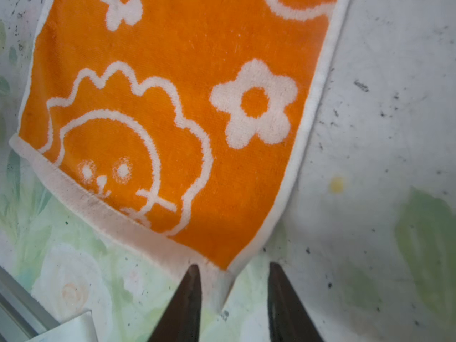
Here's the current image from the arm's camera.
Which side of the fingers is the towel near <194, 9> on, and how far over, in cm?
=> Left: 2.4 cm.
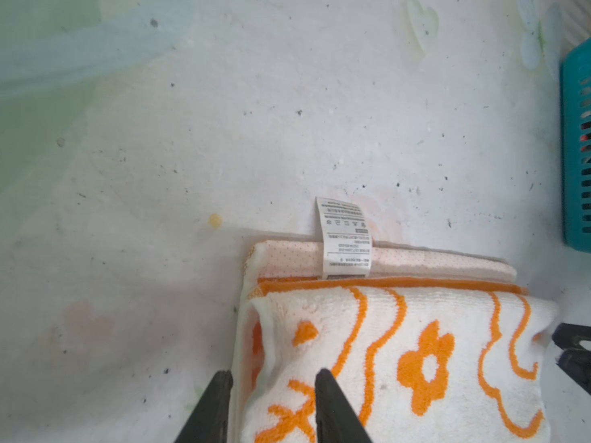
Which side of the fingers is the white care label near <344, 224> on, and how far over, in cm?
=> Right: 3.9 cm.
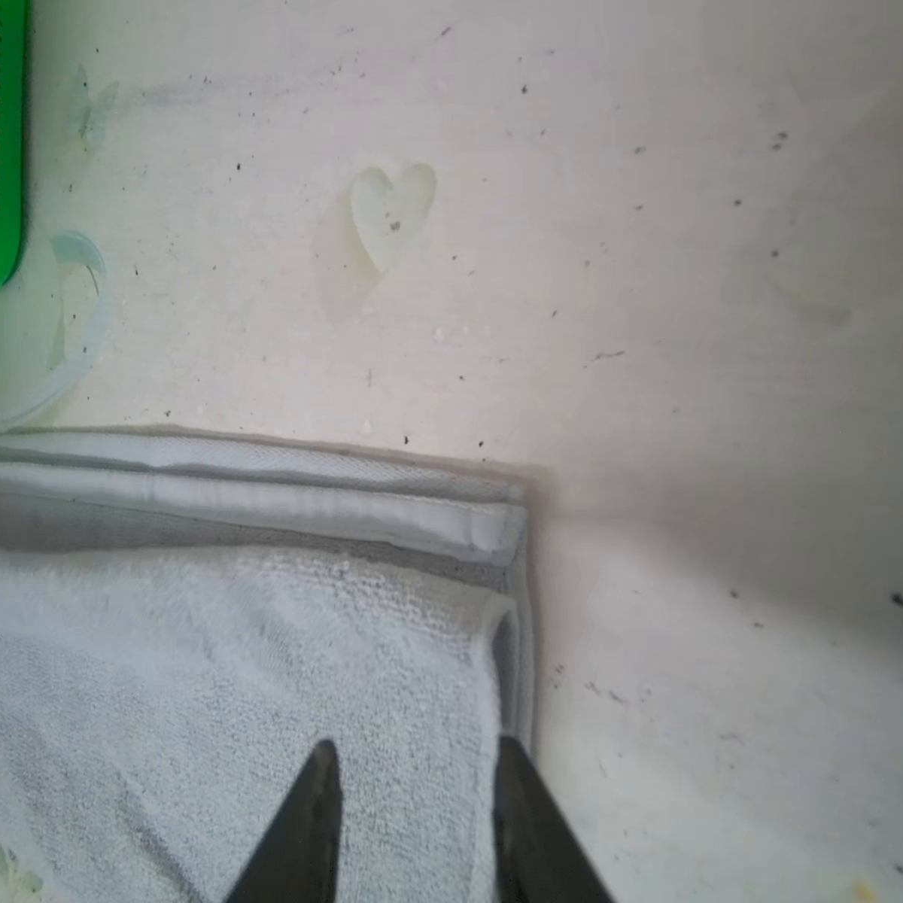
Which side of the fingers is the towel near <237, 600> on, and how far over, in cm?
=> Left: 5.8 cm.
